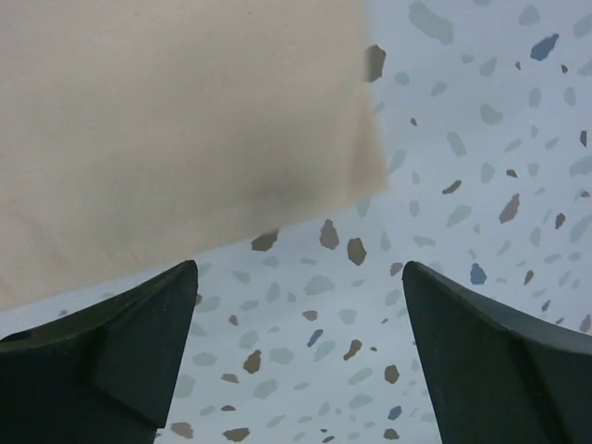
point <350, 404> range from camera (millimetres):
290
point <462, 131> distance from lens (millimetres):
223
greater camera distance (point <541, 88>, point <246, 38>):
point <541, 88>
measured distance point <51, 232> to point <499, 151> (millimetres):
269
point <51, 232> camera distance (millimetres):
188
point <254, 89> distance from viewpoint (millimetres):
186
